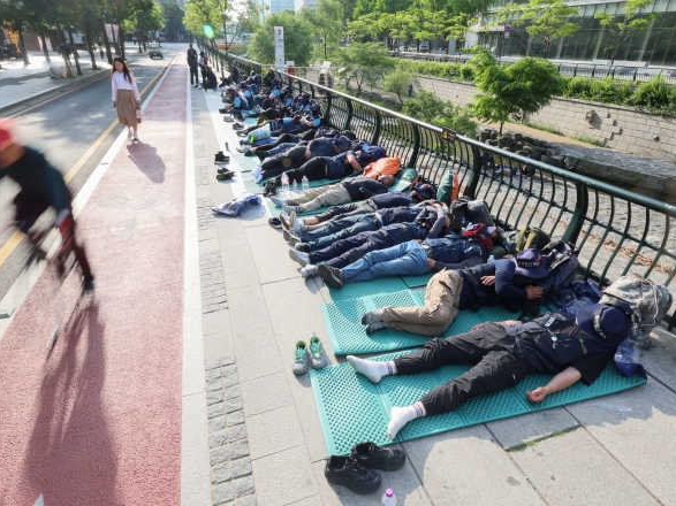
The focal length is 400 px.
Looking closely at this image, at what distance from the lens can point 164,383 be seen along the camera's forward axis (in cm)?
335

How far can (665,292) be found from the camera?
3.54 m

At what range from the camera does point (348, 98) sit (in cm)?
991

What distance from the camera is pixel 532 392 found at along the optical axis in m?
3.21

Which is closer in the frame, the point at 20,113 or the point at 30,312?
the point at 30,312

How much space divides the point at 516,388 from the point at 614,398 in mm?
753

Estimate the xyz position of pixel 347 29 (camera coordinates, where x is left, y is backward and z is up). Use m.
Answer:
(-1.44, -65.36, 36.76)

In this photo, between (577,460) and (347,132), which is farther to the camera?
(347,132)

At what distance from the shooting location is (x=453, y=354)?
3.51 meters

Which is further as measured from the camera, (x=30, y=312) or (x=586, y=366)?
(x=30, y=312)

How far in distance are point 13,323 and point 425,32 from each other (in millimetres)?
52034

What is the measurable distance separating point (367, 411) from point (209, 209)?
482cm

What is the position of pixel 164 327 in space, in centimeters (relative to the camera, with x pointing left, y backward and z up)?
(179, -401, -76)

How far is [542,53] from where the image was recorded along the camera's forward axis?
41.3 m

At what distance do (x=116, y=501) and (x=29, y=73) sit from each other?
35.7 metres

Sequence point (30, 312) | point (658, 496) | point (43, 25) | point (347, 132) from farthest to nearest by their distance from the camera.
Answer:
point (43, 25) → point (347, 132) → point (30, 312) → point (658, 496)

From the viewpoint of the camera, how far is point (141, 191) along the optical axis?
754 centimetres

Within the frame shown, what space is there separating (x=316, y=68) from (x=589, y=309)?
1935 inches

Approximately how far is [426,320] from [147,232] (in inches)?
172

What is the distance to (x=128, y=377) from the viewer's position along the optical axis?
3398 millimetres

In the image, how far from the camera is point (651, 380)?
3499 mm

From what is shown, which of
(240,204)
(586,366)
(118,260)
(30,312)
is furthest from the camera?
(240,204)

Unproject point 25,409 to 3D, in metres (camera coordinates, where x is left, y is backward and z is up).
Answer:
(2.48, -3.06, -1.25)
